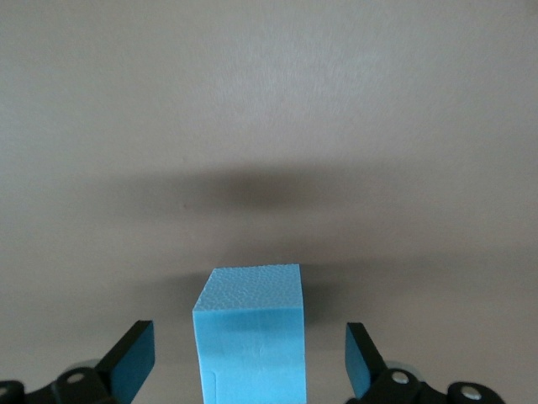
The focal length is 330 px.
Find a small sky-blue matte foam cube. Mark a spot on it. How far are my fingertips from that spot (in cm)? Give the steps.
Where the fingertips would meet: at (251, 328), depth ≈ 16.4 cm
Small sky-blue matte foam cube: at (247, 313), depth ≈ 15.5 cm
Ahead = object depth − fingertip depth = 15.5 − 16.4 = -0.9 cm
Right of the fingertips ≈ -0.1 cm
Down from the fingertips ≈ -1.1 cm
Straight-line distance = √(ahead² + right² + down²) = √((-0.9)² + (-0.1)² + (-1.1)²) = 1.4 cm
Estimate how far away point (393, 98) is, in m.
0.183
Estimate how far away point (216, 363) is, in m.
0.161
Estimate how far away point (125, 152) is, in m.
0.196
